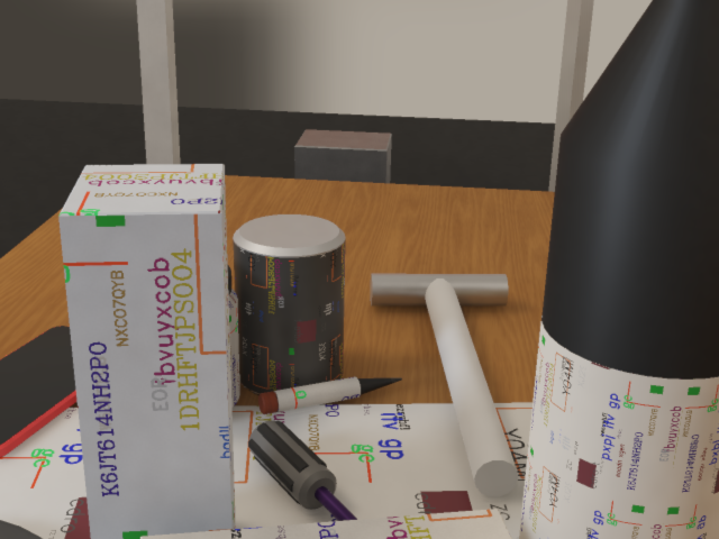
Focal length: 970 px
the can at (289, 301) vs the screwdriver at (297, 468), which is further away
The can
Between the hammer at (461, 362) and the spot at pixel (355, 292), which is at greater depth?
The spot at pixel (355, 292)
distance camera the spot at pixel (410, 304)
About 78.5 cm
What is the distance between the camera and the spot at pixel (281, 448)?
About 54.6 cm
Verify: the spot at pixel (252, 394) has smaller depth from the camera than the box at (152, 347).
No
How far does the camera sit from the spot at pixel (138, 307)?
About 39.5 cm
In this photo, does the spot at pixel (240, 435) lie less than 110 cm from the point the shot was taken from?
Yes
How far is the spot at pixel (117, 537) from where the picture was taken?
About 43.5 cm
